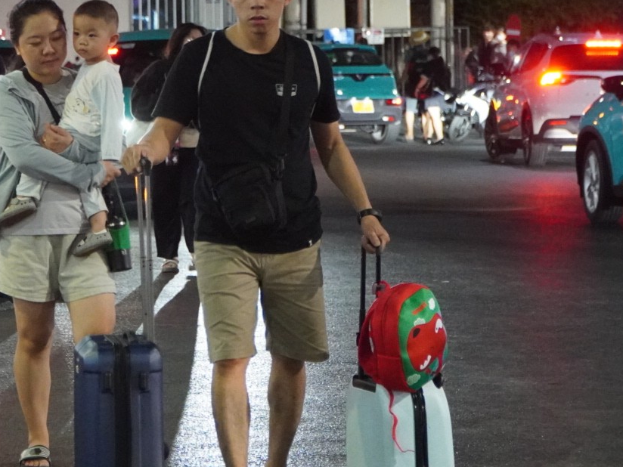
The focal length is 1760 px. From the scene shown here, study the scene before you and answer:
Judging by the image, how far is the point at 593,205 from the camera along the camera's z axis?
624 inches

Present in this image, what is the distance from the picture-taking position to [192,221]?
11.5 meters

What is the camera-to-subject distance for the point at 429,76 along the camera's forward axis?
28.7m

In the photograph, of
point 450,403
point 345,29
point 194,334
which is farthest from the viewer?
point 345,29

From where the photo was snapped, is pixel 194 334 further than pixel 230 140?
Yes

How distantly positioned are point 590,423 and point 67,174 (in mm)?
2551

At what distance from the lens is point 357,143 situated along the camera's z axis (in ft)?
96.2

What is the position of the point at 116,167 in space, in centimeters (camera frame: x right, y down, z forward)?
(-70, -24, 629)

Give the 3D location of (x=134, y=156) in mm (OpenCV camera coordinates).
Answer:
(-560, -242, 5533)

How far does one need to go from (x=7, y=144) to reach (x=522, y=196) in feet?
41.6

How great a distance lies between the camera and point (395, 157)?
25.2 m

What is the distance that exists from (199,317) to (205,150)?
15.2 feet

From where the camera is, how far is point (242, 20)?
19.1 feet

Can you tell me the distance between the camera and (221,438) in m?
5.87

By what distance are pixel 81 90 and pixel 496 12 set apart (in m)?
43.9

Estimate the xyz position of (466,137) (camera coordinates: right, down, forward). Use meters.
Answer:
(2.72, -1.70, 31.05)

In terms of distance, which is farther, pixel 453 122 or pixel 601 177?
pixel 453 122

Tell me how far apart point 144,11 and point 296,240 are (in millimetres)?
32947

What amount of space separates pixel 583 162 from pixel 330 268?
14.0 feet

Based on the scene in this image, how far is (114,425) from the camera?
5597mm

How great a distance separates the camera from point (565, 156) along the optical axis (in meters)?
25.8

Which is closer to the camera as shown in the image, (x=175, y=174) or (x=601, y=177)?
(x=175, y=174)

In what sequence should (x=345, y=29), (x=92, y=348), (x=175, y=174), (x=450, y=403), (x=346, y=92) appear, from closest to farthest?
(x=92, y=348) → (x=450, y=403) → (x=175, y=174) → (x=346, y=92) → (x=345, y=29)
